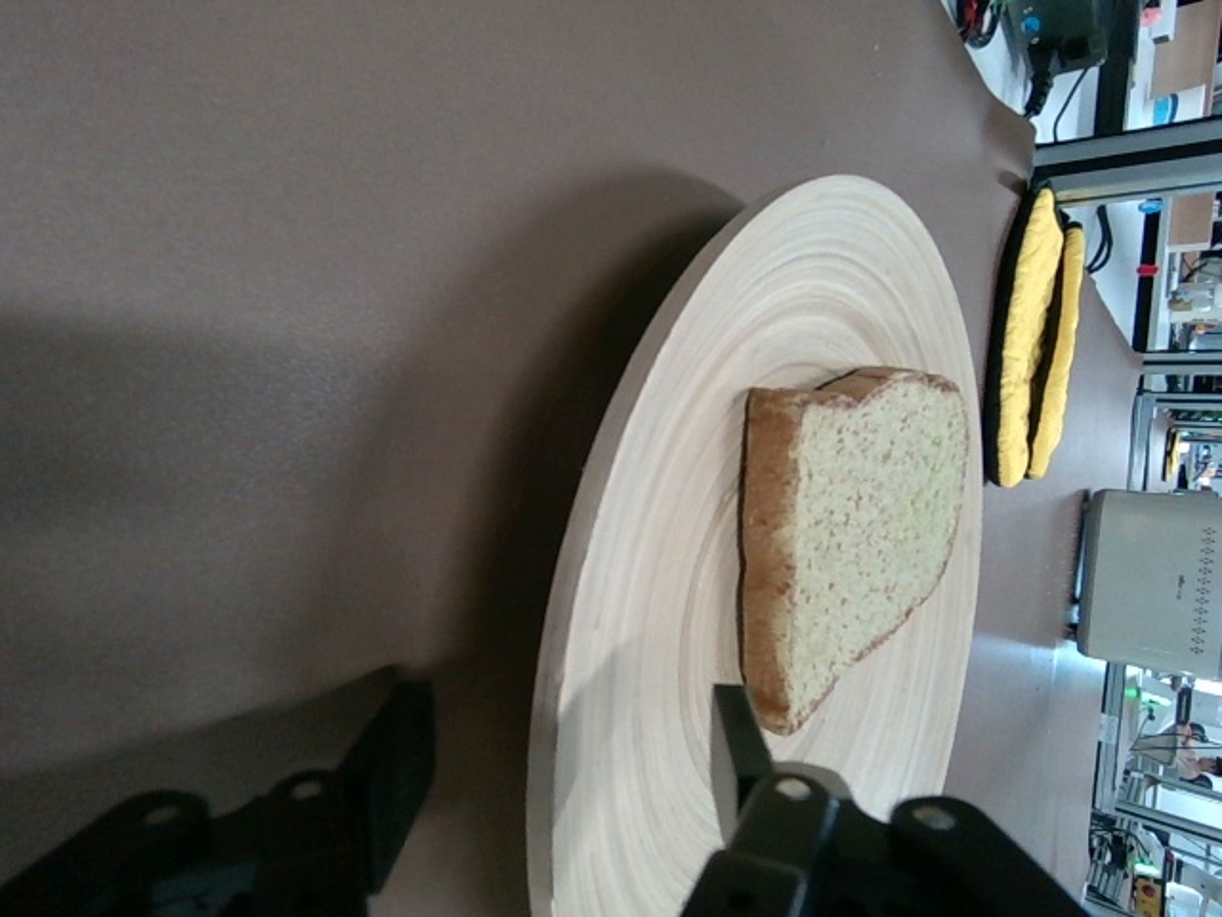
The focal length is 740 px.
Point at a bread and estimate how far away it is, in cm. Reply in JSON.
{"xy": [854, 467], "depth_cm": 26.2}
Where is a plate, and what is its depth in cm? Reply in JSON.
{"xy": [825, 281], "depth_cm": 24.7}
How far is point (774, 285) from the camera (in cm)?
21.8
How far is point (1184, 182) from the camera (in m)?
0.53
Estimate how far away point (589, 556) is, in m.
0.15
